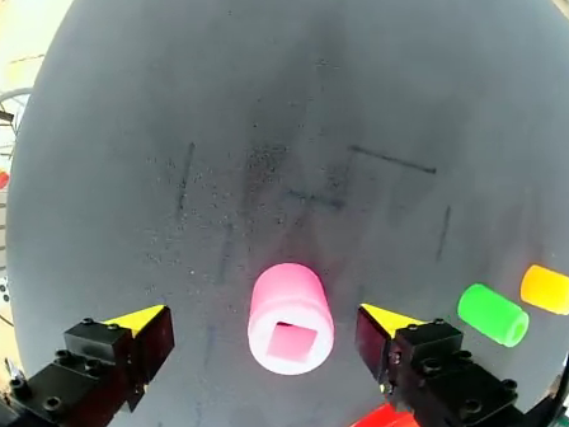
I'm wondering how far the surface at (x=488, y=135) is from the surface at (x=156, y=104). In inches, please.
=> 8.5
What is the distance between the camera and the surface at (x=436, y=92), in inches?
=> 5.4
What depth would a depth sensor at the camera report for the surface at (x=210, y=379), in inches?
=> 6.0
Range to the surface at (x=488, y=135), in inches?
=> 5.4
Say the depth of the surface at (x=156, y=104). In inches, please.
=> 5.6
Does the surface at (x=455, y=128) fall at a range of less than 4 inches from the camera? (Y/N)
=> N
